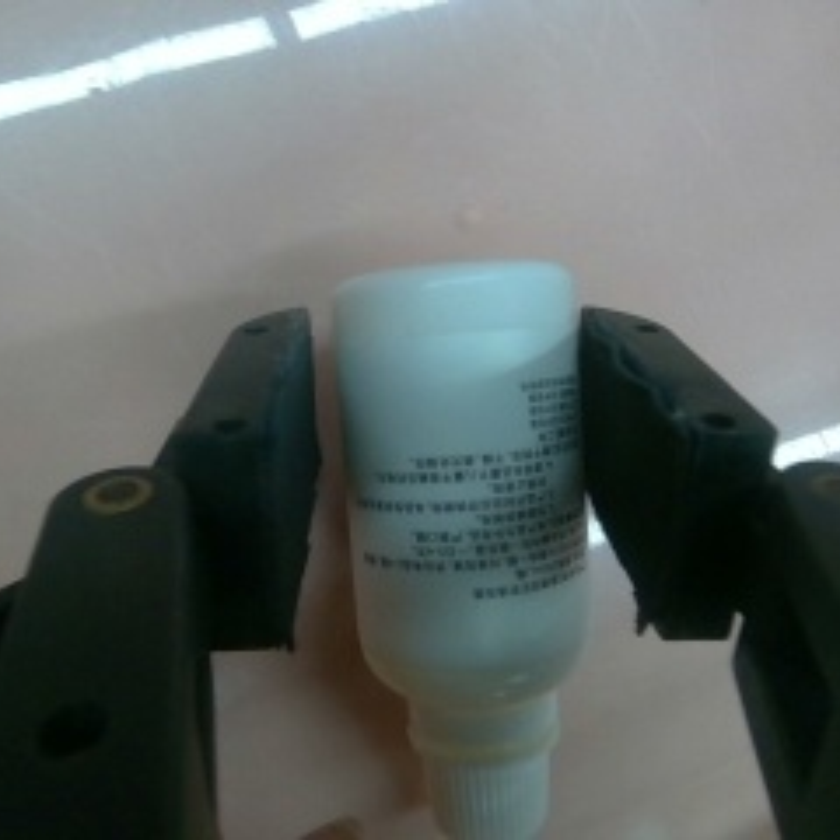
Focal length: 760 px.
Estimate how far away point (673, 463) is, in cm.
7.6
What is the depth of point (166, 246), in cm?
10.8
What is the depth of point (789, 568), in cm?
6.9
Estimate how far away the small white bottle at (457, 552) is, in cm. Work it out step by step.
True size ≈ 2.9 cm
Edge pixels: (356, 556), (586, 547)
Apparent size = sqrt((586 - 356)^2 + (556 - 547)^2) = 230 px
Depth = focal length * true size / apparent size = 760 * 2.9 / 230 = 9.6 cm
